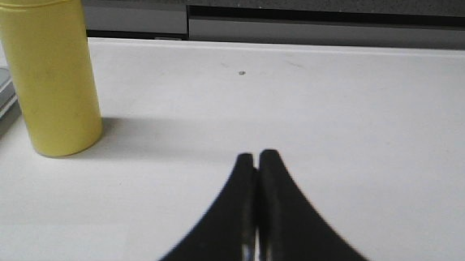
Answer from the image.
Check the distance from my fingertips to the bottle at [42, 21].
My estimate: 9.8 inches.
